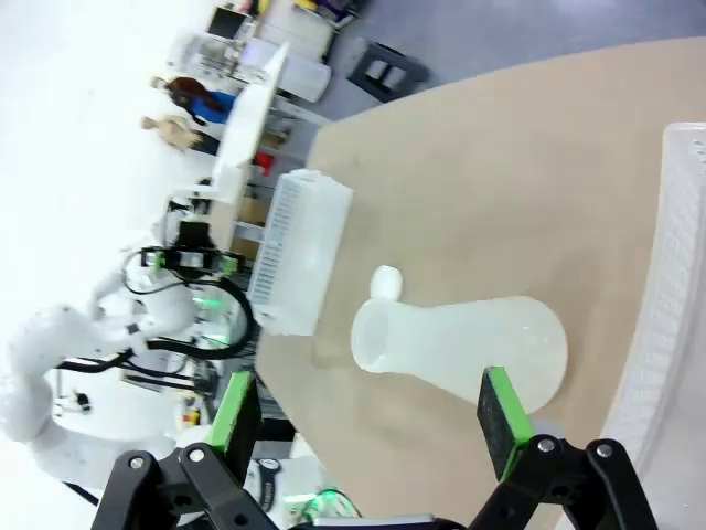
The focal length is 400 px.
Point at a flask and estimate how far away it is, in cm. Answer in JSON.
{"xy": [463, 348], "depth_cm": 24.9}
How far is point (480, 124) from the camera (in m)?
0.441
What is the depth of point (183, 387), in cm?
205.8
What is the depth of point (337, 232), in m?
0.674
